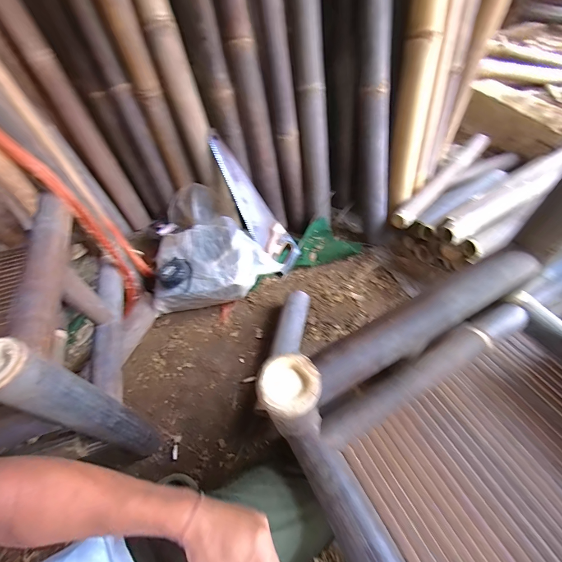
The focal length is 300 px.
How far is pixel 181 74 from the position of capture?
2.748 ft

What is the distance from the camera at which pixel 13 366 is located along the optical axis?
0.367m

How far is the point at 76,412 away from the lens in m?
0.467

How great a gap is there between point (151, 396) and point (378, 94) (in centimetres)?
103.1

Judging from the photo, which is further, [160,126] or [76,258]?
[76,258]

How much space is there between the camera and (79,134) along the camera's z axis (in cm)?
98.6

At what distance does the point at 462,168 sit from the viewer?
1142 mm

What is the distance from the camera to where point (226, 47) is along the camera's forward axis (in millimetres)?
794

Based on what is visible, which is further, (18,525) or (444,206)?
(444,206)

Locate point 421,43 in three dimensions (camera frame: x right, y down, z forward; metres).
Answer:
(0.354, -0.596, 0.759)

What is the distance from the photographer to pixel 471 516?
397 mm

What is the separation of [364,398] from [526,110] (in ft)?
4.625

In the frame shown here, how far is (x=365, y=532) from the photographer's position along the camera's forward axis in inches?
14.68

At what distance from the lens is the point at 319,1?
2.541 ft

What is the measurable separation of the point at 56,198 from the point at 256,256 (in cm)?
51.0

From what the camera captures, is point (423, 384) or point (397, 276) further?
point (397, 276)

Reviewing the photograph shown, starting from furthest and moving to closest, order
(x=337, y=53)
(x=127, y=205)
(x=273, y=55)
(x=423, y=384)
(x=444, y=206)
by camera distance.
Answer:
(x=127, y=205) > (x=444, y=206) > (x=337, y=53) > (x=273, y=55) > (x=423, y=384)

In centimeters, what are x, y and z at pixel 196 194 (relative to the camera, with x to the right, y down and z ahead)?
(-28.8, -29.7, 103.2)

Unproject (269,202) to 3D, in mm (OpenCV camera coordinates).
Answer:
(-42, -278, 1067)

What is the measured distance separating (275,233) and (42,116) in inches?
30.50

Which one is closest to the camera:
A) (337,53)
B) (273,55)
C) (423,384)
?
(423,384)

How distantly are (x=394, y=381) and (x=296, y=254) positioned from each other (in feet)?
2.076

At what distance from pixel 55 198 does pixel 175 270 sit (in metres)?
0.334
